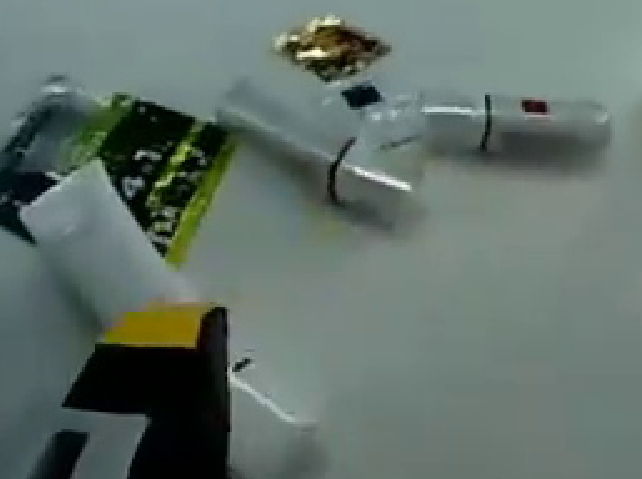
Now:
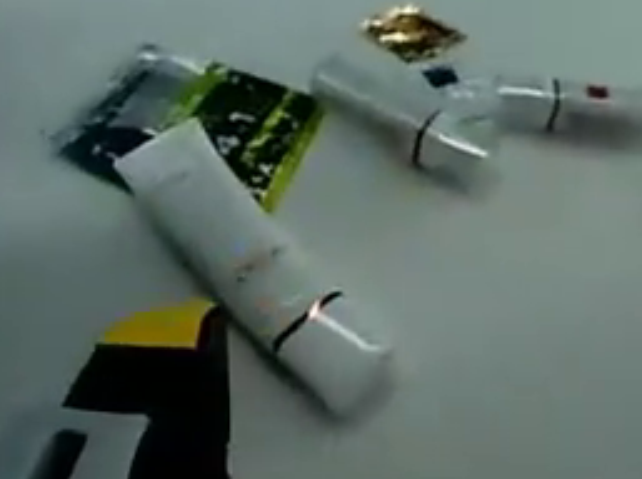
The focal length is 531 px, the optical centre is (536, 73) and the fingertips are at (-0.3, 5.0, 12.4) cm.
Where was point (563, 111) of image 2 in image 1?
[496, 130]
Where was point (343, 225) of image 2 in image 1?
[255, 275]
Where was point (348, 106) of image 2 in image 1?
[258, 137]
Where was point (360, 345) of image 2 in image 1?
[281, 416]
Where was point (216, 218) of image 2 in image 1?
[117, 275]
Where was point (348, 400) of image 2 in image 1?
[272, 478]
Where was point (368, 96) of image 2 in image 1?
[277, 126]
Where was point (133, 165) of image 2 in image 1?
[37, 215]
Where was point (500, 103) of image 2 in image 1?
[426, 124]
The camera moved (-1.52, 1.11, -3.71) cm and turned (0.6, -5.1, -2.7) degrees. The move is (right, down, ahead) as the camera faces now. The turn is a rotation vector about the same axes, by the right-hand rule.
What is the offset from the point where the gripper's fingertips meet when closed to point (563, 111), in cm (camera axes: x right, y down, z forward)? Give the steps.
In image 1: (496, 130)
Lens distortion: small
With the camera's turn undone = (496, 130) rotated by (-0.6, 5.1, 2.7) degrees = (541, 135)
Disparity in y = 135 − 111 = 24 px
Pixels from centre = 135 − 73 = 62 px
Depth = (focal length × move down − pixels from centre × move ahead) / disparity = (531 × 1.11 − 62 × (-3.71)) / 24 = (589.41 − (-230.02)) / 24 = 819.43 / 24 = 34.1 cm
Right of the camera = (x − centre x) × depth / focal length = (563 − 536) × 34.1 / 531 = 1.7 cm
Down from the camera = (y − centre y) × depth / focal length = (111 − 73) × 34.1 / 531 = 2.4 cm
From the fingertips = (right, down, depth) − fingertips = (1.7, 2.4, 34.1) − (-0.3, 5.0, 12.4) = (2.0, -2.6, 21.7) cm
Is that point where the fingertips would close? no
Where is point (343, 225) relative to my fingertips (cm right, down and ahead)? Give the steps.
In image 1: (255, 275)
Lens distortion: too large to triangulate
Depth by eye ≈ 25.6 cm
Right of the camera ≈ -10.0 cm
Down from the camera ≈ 8.0 cm
From the fingertips = (right, down, depth) − fingertips = (-10.0, 8.0, 25.6) − (-0.3, 5.0, 12.4) = (-9.7, 3.0, 13.2) cm
Is that point where the fingertips would close? no
